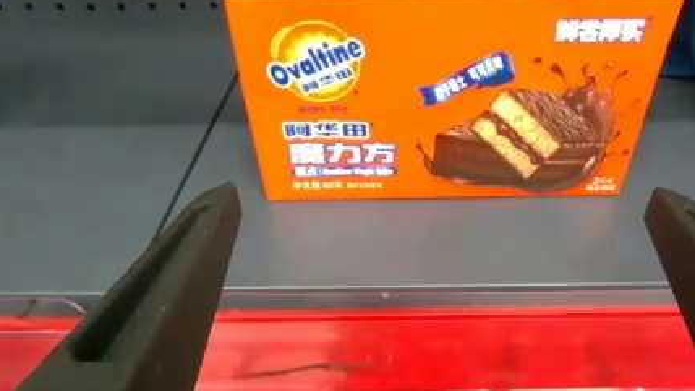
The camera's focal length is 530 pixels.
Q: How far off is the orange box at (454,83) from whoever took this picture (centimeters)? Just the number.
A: 23.3
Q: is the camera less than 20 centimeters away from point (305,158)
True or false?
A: false
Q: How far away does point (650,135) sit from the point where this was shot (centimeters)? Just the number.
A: 30.6
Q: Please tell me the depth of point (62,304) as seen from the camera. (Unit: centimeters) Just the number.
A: 24.5
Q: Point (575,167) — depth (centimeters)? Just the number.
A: 25.5
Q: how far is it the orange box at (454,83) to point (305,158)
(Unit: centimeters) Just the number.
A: 8.0
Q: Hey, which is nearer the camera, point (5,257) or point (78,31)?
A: point (5,257)
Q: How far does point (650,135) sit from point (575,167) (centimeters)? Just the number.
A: 9.1
